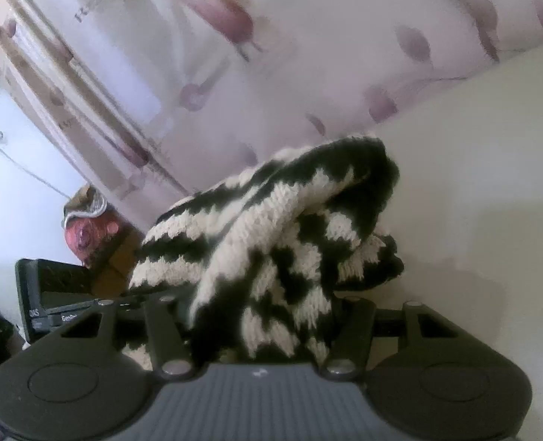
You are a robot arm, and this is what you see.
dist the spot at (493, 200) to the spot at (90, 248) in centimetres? 135.1
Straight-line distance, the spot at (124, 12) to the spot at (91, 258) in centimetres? 101.8
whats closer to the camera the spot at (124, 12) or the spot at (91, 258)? spot at (124, 12)
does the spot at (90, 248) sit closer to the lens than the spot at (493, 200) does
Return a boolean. False
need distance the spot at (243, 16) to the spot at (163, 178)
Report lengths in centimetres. 57.9
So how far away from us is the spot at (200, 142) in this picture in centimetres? 74.2
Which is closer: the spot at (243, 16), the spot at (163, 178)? spot at (243, 16)
